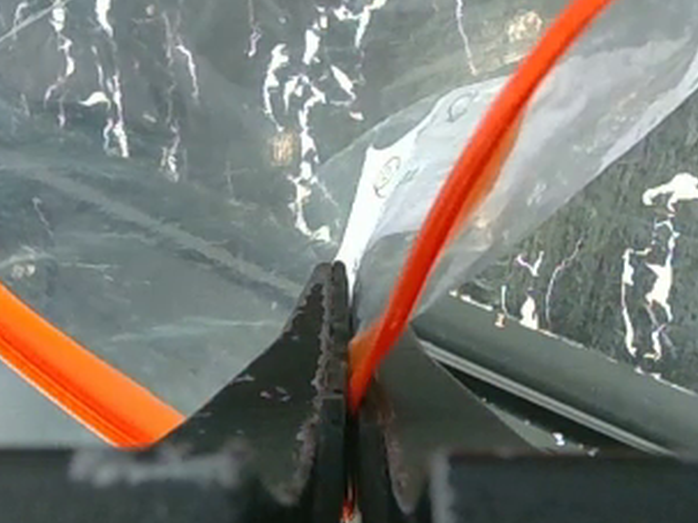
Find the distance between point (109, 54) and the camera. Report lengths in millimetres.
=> ~436 millimetres
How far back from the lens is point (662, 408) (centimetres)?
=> ~36 centimetres
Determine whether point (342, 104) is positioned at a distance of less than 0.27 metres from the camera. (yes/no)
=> no
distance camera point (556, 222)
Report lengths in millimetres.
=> ~350 millimetres
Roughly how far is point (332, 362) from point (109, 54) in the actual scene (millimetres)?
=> ~370 millimetres
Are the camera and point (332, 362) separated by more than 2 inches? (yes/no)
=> yes
